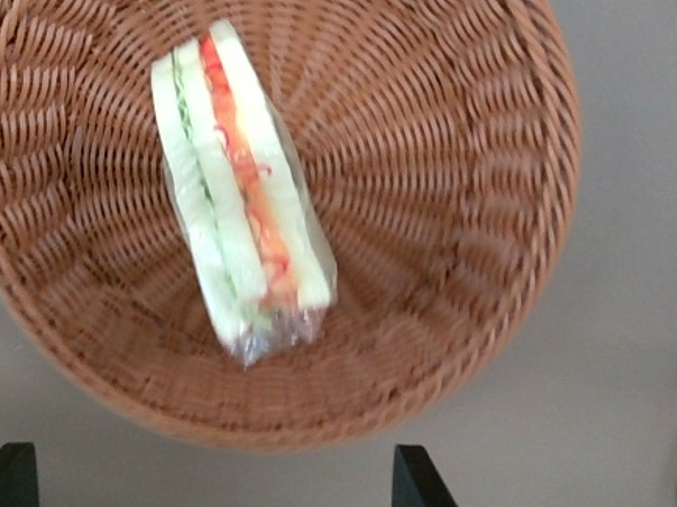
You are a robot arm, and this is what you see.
(1) If arms enter from the left and right edges of the photo and the nearer arm always does the grasp, should the right arm take the basket at 446,81?
A: no
B: yes
Solution: B
(2) If the picture stays fixed, which way must the frame move to put the basket at 446,81 in the centre, left or right?
A: right
B: left
Solution: A
